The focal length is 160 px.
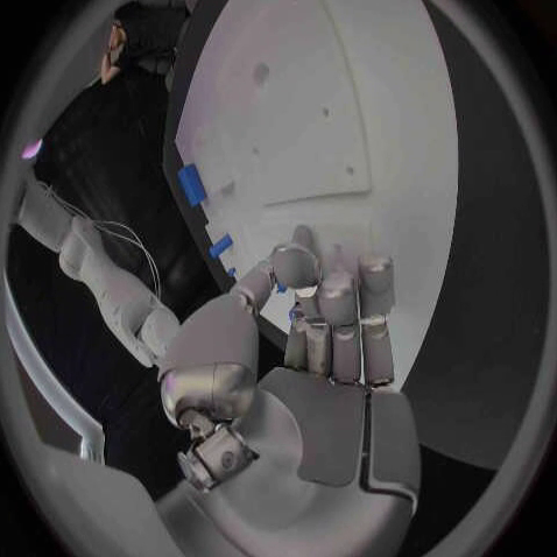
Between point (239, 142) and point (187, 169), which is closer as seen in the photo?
point (239, 142)

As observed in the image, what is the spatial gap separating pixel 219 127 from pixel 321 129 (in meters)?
0.120

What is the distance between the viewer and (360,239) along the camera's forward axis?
9.5cm

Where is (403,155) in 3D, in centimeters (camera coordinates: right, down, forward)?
(6.7, -5.3, 5.8)

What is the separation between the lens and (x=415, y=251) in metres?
0.077

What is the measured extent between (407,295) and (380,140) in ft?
0.284

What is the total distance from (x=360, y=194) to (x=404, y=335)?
10.5 cm

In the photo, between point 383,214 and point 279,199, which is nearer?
point 383,214

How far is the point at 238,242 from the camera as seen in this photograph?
229mm

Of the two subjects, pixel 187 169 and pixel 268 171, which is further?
pixel 187 169

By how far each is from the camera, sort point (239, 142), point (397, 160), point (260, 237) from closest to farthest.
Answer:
point (397, 160)
point (239, 142)
point (260, 237)

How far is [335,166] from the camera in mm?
81

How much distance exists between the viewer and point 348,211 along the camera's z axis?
9.8cm

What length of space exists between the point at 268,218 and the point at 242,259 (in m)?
0.108

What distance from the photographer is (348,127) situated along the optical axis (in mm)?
65

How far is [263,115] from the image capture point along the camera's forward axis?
0.094 m

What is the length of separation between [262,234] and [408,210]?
14.7 cm

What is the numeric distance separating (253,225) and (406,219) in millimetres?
159

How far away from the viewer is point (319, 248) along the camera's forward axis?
0.125 meters

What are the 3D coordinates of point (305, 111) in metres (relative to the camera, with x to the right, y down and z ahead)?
(0.016, -0.081, 0.074)

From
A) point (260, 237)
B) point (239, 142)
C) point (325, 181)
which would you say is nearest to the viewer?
point (325, 181)

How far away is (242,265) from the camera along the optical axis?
0.266m

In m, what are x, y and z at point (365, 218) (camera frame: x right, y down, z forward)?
(0.057, -0.032, 0.092)
